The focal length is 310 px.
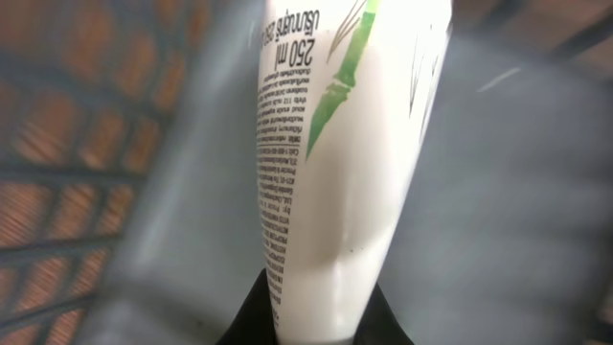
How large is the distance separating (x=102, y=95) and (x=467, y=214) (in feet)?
0.594

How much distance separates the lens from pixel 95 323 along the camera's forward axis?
187 mm

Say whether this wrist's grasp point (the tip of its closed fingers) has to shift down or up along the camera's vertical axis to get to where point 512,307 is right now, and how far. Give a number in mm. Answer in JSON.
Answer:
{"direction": "down", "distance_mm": 35}

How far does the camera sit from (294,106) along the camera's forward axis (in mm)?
65

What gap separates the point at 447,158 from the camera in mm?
164

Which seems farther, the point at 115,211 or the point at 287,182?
the point at 115,211

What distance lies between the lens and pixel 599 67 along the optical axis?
0.440 feet

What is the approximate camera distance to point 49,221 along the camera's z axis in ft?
0.433

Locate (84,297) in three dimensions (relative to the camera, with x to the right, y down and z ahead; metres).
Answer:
(-0.123, 0.068, 0.169)

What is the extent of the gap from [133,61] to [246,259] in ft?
0.382

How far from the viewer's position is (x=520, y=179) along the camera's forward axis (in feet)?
0.518

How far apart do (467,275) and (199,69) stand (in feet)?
0.591

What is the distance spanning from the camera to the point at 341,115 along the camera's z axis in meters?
0.062

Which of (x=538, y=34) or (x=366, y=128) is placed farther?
(x=538, y=34)

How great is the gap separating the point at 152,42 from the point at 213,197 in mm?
87

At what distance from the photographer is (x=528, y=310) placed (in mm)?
157

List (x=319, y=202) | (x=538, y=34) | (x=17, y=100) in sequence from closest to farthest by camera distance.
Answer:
(x=319, y=202), (x=17, y=100), (x=538, y=34)

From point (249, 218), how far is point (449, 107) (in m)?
0.125

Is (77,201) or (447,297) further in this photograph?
(447,297)

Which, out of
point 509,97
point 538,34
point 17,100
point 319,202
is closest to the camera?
point 319,202

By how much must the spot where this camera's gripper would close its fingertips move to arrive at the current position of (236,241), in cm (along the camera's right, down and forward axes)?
(-4.1, 0.6, 8.7)

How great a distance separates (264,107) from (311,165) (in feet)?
0.064

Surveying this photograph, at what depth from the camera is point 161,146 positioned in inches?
6.77

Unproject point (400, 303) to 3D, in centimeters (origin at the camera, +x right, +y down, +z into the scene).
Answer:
(5.0, 7.0, 16.7)

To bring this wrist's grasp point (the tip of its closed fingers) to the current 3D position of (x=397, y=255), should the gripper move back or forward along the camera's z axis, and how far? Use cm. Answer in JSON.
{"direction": "forward", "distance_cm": 7.3}

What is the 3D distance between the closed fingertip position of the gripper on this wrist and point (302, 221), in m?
0.040

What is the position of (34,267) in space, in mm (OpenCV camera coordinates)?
(-120, 41, 135)
